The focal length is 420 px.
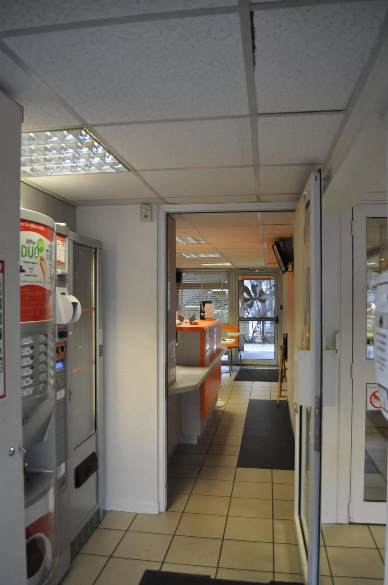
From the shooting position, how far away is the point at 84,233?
3.48m

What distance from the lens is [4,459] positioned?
5.06ft

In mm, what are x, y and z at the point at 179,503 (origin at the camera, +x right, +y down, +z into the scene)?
(-120, 1785, 3551)

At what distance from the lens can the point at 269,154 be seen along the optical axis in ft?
7.23

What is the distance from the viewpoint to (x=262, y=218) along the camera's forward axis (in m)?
3.95

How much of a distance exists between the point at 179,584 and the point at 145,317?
70.2 inches

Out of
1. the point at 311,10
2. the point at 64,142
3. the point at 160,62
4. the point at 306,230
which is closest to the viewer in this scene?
the point at 311,10

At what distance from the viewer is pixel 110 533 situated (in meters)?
3.07

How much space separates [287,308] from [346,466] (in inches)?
153

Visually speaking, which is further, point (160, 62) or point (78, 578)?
point (78, 578)

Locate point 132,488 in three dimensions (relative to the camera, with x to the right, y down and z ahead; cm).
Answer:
(-50, 158, 338)

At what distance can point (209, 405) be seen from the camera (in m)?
5.59

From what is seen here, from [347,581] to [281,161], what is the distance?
2.52 m

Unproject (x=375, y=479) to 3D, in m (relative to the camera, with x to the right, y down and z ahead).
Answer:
(1.39, 1.43, 3.20)

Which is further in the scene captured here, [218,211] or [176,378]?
[176,378]

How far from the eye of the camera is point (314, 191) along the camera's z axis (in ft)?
6.79

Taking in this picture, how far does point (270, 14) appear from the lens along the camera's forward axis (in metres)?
1.11

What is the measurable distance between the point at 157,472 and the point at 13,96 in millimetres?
2819

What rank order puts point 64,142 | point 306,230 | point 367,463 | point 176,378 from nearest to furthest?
point 64,142
point 306,230
point 367,463
point 176,378

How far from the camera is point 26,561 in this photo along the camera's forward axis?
192 centimetres

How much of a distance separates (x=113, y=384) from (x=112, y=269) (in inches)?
36.9

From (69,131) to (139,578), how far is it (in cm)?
258
